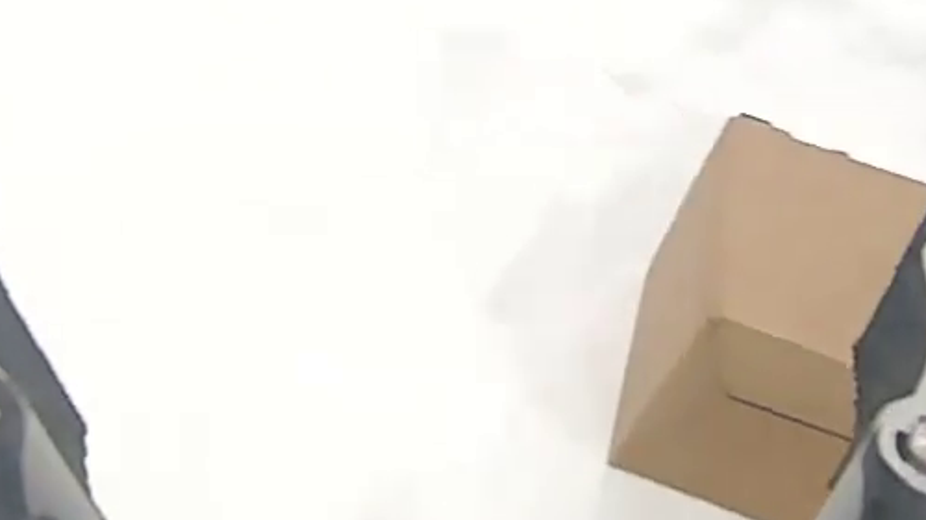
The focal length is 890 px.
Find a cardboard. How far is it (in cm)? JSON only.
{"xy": [780, 250], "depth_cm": 23.2}
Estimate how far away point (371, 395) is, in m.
0.27
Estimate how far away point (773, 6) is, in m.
0.47
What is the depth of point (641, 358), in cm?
27.4
